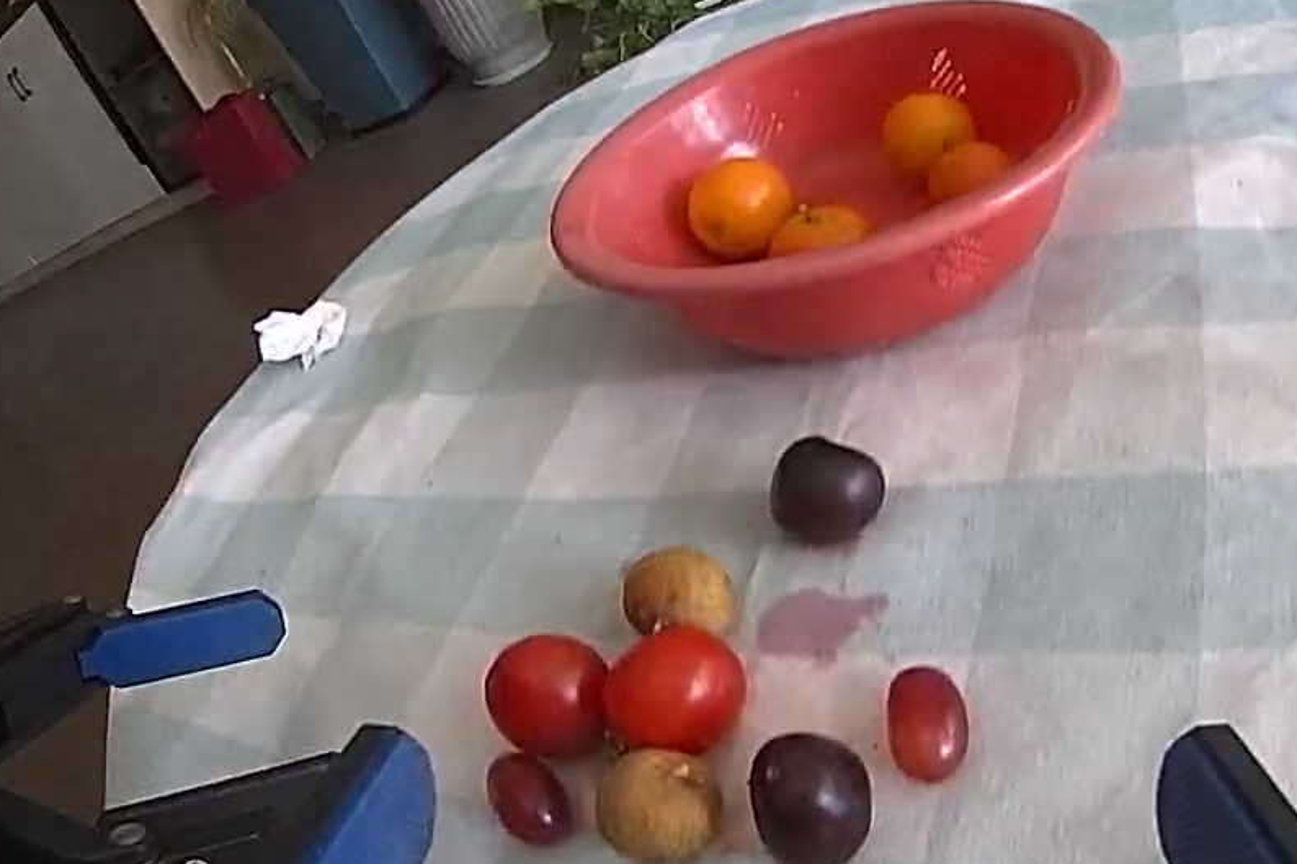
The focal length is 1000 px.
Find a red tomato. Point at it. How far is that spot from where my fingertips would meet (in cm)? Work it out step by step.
Where the fingertips would meet: at (797, 739), depth ≈ 12.9 cm
Red tomato: at (544, 688), depth ≈ 23.4 cm
Forward = object depth - fingertip depth = 23.4 - 12.9 = 10.5 cm
Right of the fingertips ≈ -6.0 cm
Down from the fingertips ≈ 1.8 cm
Straight-line distance = √(forward² + right² + down²) = √(10.5² + (-6.0)² + 1.8²) = 12.2 cm
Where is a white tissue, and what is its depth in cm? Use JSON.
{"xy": [291, 335], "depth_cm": 45.6}
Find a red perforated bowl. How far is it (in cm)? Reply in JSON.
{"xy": [807, 98], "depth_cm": 39.7}
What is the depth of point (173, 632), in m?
0.234
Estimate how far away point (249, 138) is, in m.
2.494
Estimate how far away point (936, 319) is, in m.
0.300
